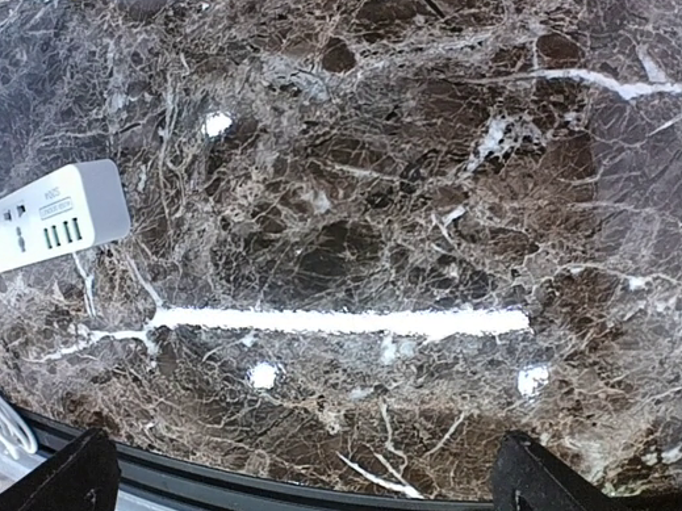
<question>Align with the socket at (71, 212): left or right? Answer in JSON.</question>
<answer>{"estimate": "left"}</answer>
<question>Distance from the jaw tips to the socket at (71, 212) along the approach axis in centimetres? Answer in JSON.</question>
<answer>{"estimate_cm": 15.2}</answer>
